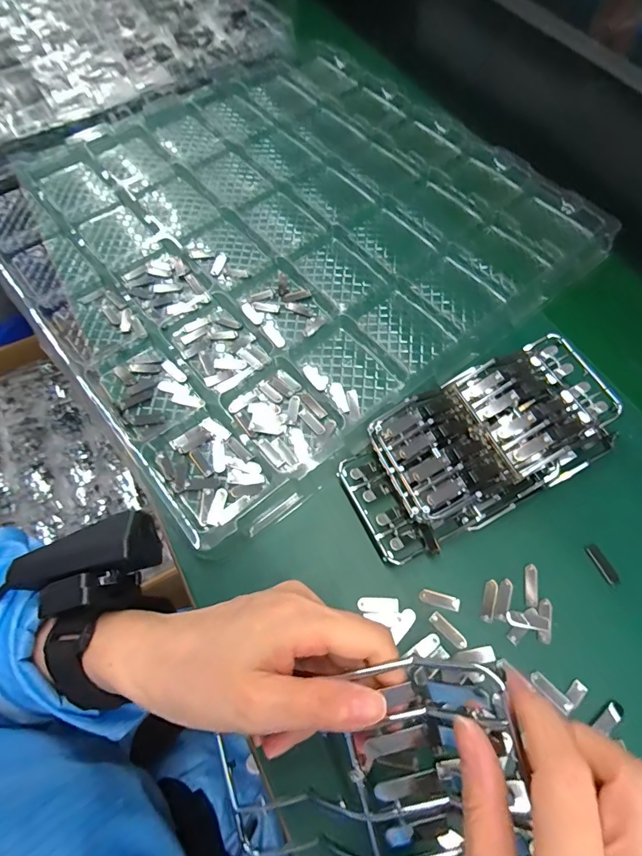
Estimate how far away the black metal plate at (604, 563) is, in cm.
30.6
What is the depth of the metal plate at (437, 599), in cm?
29.6
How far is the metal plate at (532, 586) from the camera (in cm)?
29.8
